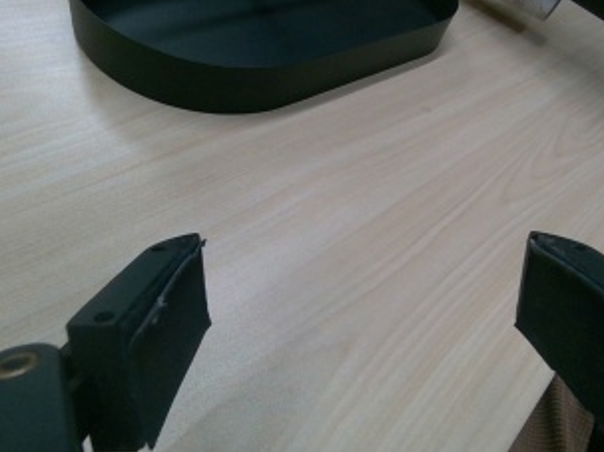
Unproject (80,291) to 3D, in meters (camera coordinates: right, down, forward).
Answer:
(-0.081, 0.024, 0.161)

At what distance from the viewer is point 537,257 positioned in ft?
0.29

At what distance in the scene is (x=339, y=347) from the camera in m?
0.17

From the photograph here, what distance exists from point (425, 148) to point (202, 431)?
0.648ft

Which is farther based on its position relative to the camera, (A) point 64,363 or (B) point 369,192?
(B) point 369,192

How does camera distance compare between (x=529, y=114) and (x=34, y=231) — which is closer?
(x=34, y=231)

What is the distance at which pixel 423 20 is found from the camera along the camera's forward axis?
36.2 centimetres

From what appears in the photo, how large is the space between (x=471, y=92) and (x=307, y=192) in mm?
178

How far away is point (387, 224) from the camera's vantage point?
0.712ft

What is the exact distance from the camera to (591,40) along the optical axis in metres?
0.45

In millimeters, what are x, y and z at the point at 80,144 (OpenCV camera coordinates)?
(-100, -37, 200)

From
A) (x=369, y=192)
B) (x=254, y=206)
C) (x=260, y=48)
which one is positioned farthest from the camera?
(x=260, y=48)

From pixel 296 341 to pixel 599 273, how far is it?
0.12 meters

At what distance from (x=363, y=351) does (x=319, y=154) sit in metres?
0.11

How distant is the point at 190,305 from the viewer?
9.1 cm

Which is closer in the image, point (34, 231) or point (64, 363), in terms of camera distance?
point (64, 363)

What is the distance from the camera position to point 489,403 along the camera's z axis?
17.1cm

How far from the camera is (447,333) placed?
0.613 feet

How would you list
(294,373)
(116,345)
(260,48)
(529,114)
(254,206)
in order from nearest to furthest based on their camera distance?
(116,345) < (294,373) < (254,206) < (260,48) < (529,114)

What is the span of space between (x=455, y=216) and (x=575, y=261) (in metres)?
0.16

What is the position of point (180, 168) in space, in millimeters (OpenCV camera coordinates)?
(-57, -27, 206)

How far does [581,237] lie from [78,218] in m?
0.26

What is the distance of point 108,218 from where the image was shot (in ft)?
0.60
